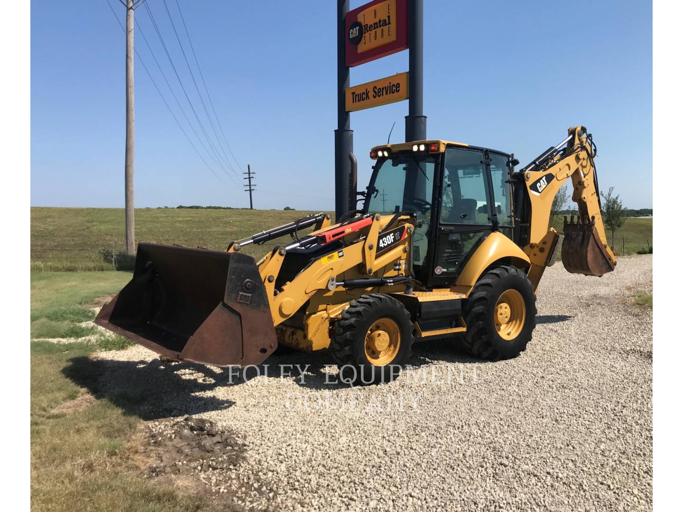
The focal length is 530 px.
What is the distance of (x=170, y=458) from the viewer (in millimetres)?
4145

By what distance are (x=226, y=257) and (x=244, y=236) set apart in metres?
27.3

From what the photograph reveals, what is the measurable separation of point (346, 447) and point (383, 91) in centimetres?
802

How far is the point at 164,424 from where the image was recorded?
4797 mm

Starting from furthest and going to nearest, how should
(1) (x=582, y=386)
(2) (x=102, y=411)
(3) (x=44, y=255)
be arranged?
(3) (x=44, y=255) > (1) (x=582, y=386) > (2) (x=102, y=411)

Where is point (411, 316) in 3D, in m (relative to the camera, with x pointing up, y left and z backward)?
(-0.73, -0.85, -6.36)

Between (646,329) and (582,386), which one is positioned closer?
(582,386)

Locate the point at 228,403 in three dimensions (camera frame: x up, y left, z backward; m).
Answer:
(-1.50, 1.15, -5.36)

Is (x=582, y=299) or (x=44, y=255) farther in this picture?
(x=44, y=255)

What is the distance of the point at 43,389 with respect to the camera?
5.44 meters

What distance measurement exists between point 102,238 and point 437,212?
2862cm

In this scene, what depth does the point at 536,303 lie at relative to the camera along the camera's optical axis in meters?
11.2

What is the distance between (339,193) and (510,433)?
7.79m

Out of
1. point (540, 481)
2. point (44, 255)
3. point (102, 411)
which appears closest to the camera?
point (540, 481)

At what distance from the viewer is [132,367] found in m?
6.53

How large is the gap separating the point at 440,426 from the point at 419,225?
279 cm

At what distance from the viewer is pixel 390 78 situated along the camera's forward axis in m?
10.5

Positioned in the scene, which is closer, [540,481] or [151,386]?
[540,481]

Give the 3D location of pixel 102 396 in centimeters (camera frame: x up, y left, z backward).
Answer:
(-145, 246, -544)

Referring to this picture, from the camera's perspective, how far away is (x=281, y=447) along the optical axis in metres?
4.33

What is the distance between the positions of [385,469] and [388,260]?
294 centimetres

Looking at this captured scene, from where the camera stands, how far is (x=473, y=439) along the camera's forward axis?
14.4 ft

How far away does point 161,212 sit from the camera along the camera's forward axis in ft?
167
